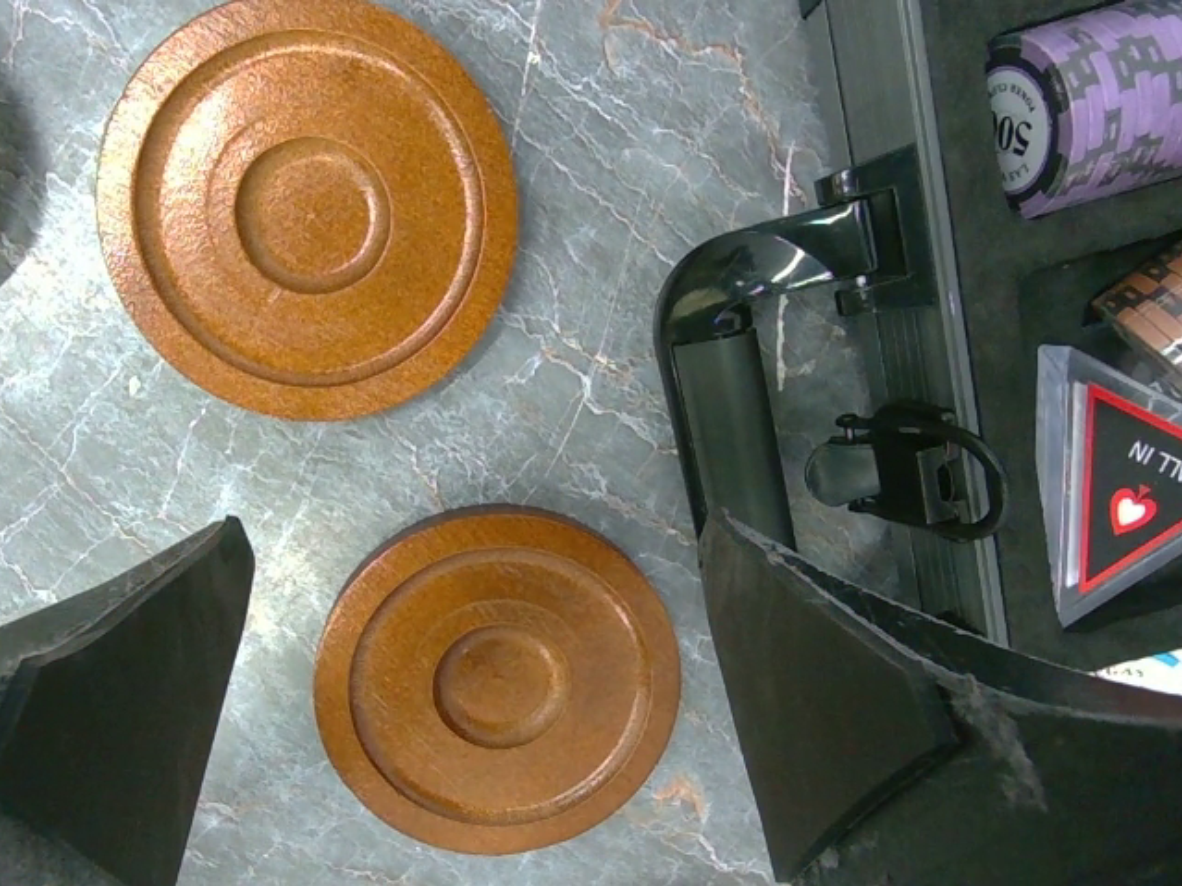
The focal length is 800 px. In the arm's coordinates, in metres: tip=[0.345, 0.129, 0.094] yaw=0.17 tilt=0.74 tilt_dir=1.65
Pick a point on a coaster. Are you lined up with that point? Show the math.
Coaster: at (498, 679)
Going straight down, the gripper lands at: (455, 459)
Gap right in the picture ~ 0.012 m
Gap up in the picture ~ -0.067 m
Picture right, in the arm's axes = (cos(yaw), sin(yaw)) = (cos(0.17), sin(0.17)) = (0.986, 0.169)
Picture up, in the arm's axes = (-sin(yaw), cos(yaw)) = (-0.169, 0.986)
Move = gap right * picture right + gap up * picture up = 0.012 * (0.986, 0.169) + (-0.067) * (-0.169, 0.986) = (0.023, -0.064) m
New position = tip + move = (0.345, 0.129) + (0.023, -0.064) = (0.368, 0.065) m
Length of the move = sqrt(0.023**2 + (-0.064)**2) = 0.068 m
Lined up (within 0.02 m)? 0.068 >= 0.02, so no
